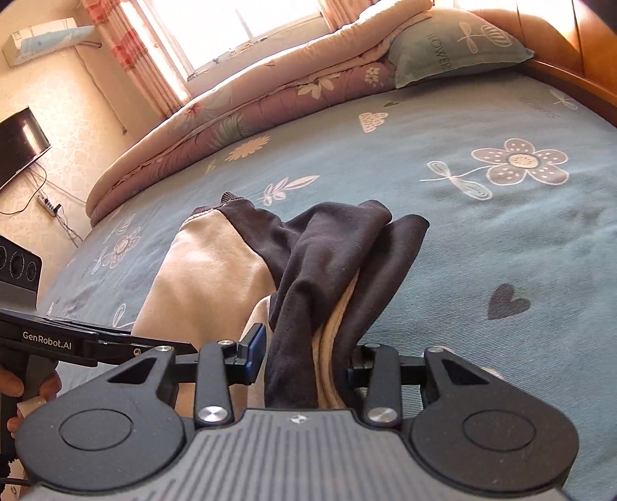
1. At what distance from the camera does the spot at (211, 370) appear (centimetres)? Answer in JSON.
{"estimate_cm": 7.6}
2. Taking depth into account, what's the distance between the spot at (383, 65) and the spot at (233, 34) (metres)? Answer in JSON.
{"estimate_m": 2.062}
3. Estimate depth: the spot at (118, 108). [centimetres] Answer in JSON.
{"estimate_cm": 207.7}
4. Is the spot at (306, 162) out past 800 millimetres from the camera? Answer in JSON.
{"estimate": false}
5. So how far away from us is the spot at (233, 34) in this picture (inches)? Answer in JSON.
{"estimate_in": 75.1}
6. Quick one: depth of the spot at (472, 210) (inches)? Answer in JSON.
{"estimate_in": 11.4}
